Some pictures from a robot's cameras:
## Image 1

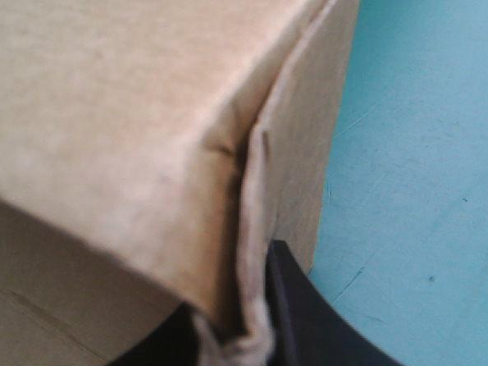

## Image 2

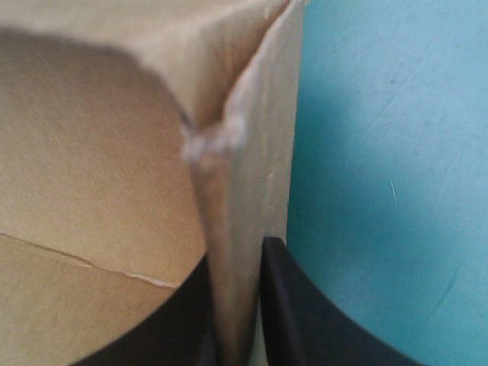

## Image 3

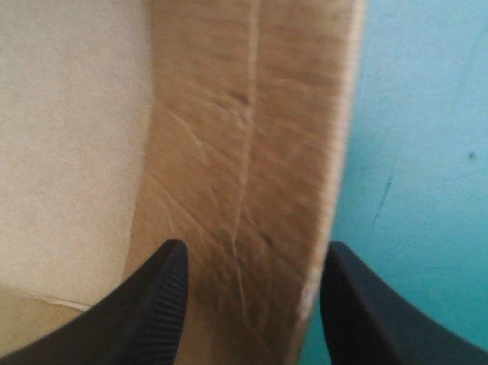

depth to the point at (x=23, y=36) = 7.4 inches
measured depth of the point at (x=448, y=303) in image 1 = 8.5 inches
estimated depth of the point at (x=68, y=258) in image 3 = 8.5 inches
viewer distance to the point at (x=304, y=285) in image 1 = 3.7 inches
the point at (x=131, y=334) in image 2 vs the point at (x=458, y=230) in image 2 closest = The point at (x=131, y=334) in image 2
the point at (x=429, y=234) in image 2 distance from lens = 7.7 inches
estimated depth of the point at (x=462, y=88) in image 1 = 10.7 inches
